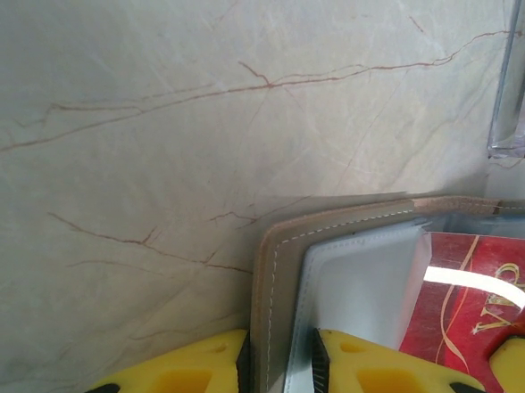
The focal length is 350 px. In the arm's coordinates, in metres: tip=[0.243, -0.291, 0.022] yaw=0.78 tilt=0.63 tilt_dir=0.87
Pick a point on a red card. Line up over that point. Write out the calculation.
Red card: pixel (482, 303)
Spot straight below the gripper: (283, 347)
Offset right in the picture ~ 0.069 m
Offset up in the picture ~ -0.005 m (measured parallel to the ground, though from here the point appears above the landing spot)
Picture right, in the arm's axes = (cos(yaw), sin(yaw)) = (cos(0.78), sin(0.78)) = (0.711, 0.703)
Picture up, in the arm's axes = (-sin(yaw), cos(yaw)) = (-0.703, 0.711)
Move = offset right * picture right + offset up * picture up = 0.069 * (0.711, 0.703) + (-0.005) * (-0.703, 0.711) = (0.053, 0.045) m
Goal = tip + move = (0.243, -0.291) + (0.053, 0.045) = (0.296, -0.246) m
Length of the move = sqrt(0.053**2 + 0.045**2) = 0.070 m
Lined up to begin with (within 0.02 m)? 0.070 >= 0.02, so no
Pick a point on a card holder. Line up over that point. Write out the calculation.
Card holder: pixel (266, 294)
Spot straight below the gripper: (283, 347)
Offset right in the picture ~ -0.006 m
Offset up in the picture ~ 0.020 m
Picture right, in the arm's axes = (cos(yaw), sin(yaw)) = (cos(0.78), sin(0.78)) = (0.711, 0.703)
Picture up, in the arm's axes = (-sin(yaw), cos(yaw)) = (-0.703, 0.711)
Move = offset right * picture right + offset up * picture up = -0.006 * (0.711, 0.703) + 0.020 * (-0.703, 0.711) = (-0.018, 0.010) m
Goal = tip + move = (0.243, -0.291) + (-0.018, 0.010) = (0.225, -0.281) m
Length of the move = sqrt((-0.018)**2 + 0.010**2) = 0.021 m
Lined up to begin with (within 0.02 m)? 0.021 >= 0.02, so no
